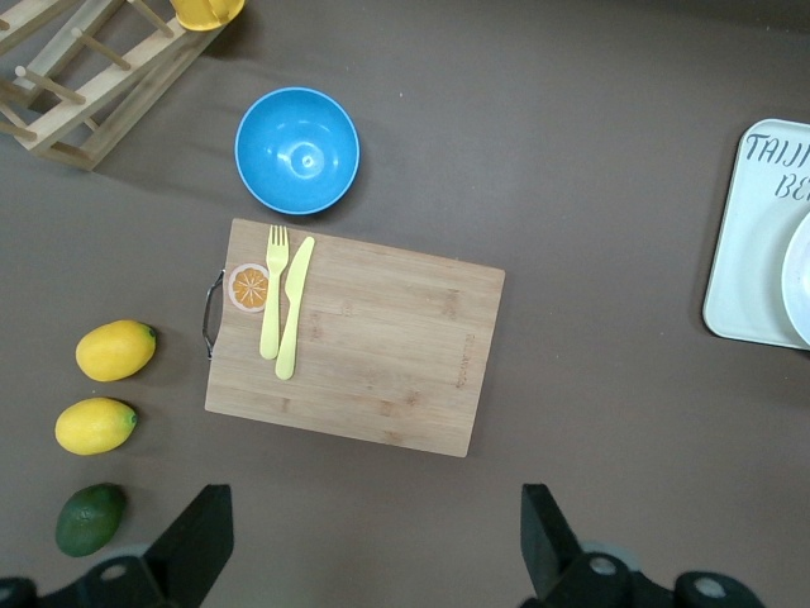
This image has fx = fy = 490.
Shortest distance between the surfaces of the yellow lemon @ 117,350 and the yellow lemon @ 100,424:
0.028 metres
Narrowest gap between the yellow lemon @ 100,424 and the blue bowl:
0.290 metres
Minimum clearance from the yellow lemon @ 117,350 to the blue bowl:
0.199 metres
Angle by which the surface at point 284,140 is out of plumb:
70 deg
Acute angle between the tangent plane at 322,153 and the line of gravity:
79 deg
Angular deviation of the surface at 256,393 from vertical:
89 deg
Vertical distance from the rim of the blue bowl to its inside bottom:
0.037 metres
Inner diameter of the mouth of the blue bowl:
0.124 metres
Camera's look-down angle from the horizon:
85 deg
